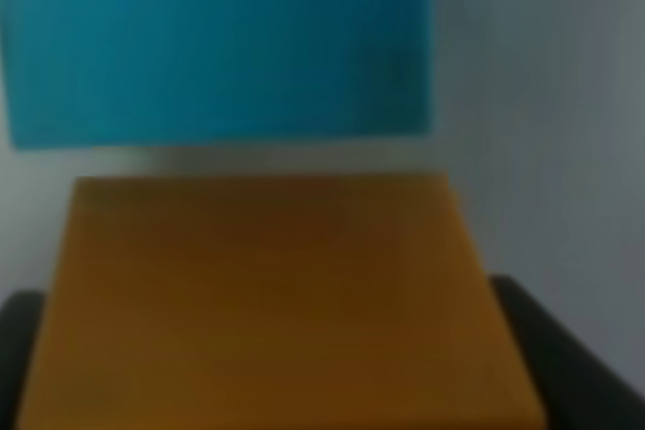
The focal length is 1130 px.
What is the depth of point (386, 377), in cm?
9.6
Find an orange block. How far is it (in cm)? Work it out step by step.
Pixel: (271, 340)
Edges: (37, 339), (512, 339)
Apparent span = 512 - 37 = 475 px
Physical span ≈ 4.2 cm
Distance = focal length * physical span / apparent span = 1130 * 4.2 / 475 = 10.0 cm
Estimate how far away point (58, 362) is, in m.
0.098
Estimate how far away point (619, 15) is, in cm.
14.8
